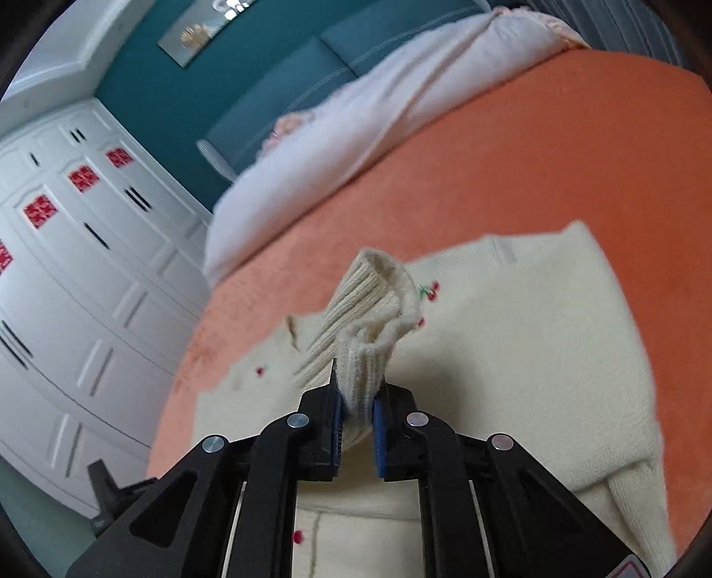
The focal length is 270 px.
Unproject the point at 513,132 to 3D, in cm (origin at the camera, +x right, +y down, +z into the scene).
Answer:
(25.3, -26.7, 32.7)

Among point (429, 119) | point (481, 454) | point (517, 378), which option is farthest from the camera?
point (429, 119)

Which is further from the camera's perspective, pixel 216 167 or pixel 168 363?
pixel 216 167

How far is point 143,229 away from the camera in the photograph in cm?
123.9

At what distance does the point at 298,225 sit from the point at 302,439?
682 mm

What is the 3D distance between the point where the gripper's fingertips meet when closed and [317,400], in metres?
0.040

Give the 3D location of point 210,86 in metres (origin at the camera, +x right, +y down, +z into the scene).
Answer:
(-0.879, -1.274, 1.100)

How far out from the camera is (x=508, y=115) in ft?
1.217

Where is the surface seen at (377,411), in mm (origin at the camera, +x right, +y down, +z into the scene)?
(7, 38, 86)

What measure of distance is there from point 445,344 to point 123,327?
1.427 m

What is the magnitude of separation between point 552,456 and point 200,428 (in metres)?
0.433

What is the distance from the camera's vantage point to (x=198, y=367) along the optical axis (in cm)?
53.7

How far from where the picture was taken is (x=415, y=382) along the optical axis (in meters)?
0.184

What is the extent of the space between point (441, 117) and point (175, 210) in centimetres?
173.5

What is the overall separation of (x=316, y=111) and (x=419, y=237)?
115.1cm

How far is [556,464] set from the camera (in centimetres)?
9.1

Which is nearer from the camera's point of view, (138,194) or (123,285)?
(123,285)

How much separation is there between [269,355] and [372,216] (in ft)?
0.882

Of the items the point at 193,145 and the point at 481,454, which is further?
the point at 193,145

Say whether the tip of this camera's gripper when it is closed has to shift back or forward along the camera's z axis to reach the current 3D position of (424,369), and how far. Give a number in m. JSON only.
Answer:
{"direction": "forward", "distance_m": 0.056}

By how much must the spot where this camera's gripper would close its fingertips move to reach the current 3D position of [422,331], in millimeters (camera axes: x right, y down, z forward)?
(50, -11, 80)

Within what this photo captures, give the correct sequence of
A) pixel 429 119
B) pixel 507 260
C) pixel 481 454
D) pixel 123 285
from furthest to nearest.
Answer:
pixel 123 285 → pixel 429 119 → pixel 507 260 → pixel 481 454

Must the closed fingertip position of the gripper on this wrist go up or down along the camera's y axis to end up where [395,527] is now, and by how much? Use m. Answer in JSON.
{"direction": "down", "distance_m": 0.101}

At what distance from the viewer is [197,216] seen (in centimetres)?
168.2

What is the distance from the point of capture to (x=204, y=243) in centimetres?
165.6

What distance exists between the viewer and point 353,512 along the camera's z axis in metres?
0.143

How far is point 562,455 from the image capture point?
3.60 inches
